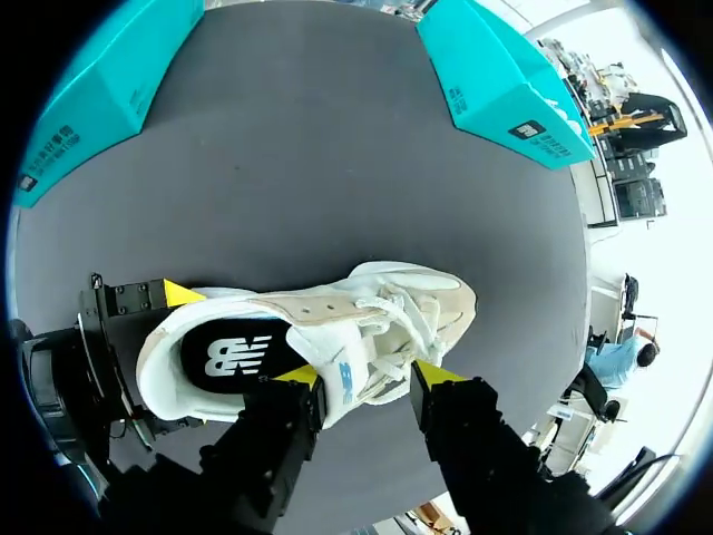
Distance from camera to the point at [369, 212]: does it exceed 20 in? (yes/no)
no

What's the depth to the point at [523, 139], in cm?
That's 29.5 cm.

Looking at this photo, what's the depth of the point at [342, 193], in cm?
Around 22.2 cm.

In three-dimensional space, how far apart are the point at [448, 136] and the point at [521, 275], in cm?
About 25.2 cm, straight-line.

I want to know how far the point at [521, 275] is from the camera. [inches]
It's roughly 13.3 in from the lens.

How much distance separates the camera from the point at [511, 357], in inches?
Looks like 13.1 in.

